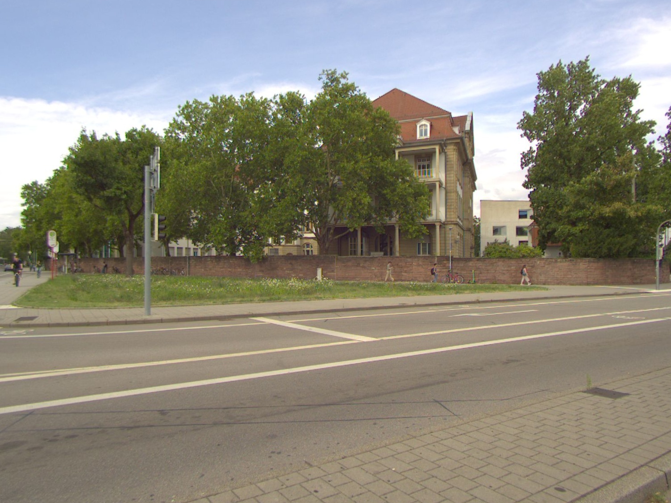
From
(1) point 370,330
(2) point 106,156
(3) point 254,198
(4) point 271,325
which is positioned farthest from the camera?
(3) point 254,198

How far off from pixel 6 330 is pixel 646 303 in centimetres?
2270

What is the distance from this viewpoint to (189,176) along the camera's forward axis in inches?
1625

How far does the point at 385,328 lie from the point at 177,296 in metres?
10.1

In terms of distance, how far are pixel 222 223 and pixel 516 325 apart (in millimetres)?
36180

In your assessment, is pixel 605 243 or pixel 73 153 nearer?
pixel 73 153

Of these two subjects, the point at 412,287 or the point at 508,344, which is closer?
the point at 508,344

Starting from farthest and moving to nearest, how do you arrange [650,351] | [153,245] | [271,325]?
1. [153,245]
2. [271,325]
3. [650,351]

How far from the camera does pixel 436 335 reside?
9.99 metres

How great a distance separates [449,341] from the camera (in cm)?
923

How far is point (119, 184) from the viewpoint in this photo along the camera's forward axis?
27.4 m

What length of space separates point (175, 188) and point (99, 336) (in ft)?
122

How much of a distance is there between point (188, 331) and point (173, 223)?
46323mm

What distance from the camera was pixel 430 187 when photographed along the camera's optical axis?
52233mm

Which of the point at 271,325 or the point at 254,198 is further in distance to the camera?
the point at 254,198

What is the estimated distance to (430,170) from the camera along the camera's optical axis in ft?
172

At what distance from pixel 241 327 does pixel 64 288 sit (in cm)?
1229

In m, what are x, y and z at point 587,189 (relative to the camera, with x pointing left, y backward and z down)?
(-22.81, -41.90, -5.44)

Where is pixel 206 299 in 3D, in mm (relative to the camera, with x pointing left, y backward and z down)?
(5109, -17029, 1813)

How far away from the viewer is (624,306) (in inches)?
684

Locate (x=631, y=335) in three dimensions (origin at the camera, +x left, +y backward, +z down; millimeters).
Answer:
(-6271, -9835, 1725)

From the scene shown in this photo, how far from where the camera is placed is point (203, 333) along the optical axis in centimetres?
1016

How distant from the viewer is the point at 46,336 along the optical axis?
9467 mm
